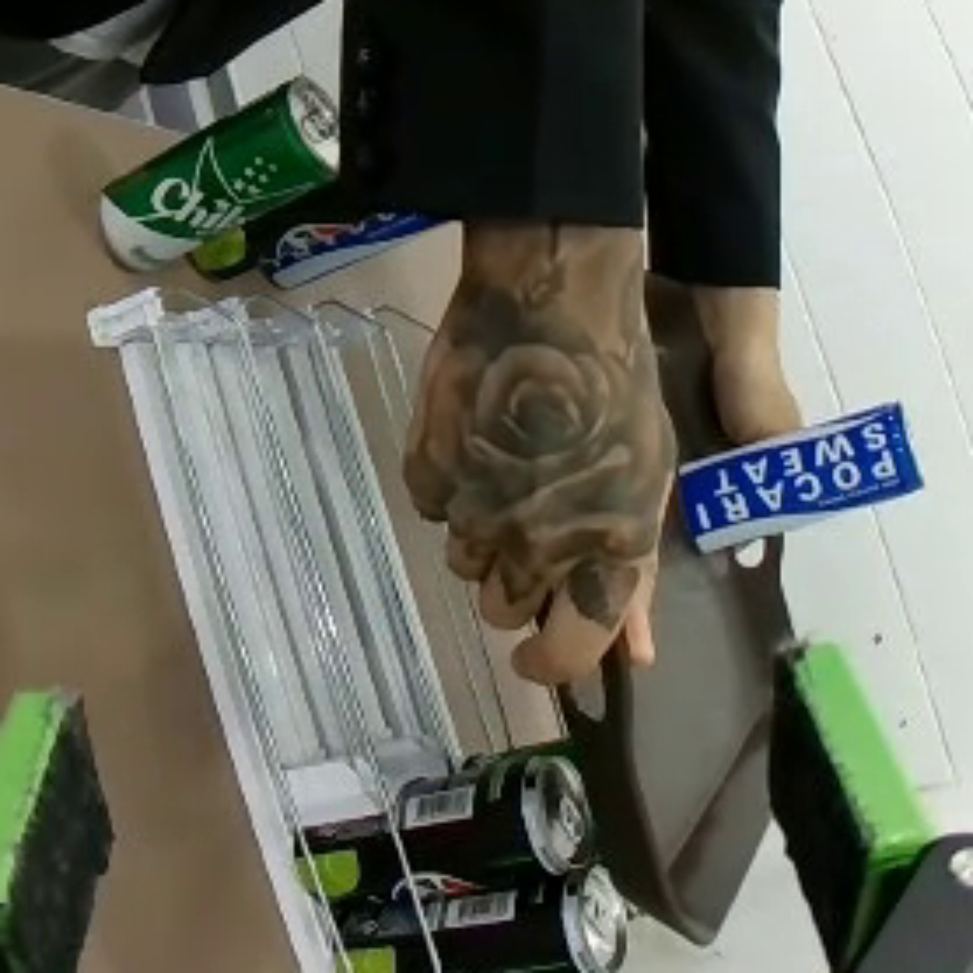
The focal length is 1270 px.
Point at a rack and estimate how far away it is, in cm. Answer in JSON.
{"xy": [348, 663], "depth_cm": 68.4}
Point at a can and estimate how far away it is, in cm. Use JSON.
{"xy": [260, 155], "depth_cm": 58.6}
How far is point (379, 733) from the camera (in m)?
0.69
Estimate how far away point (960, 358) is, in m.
1.98
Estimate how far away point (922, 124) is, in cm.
202.8
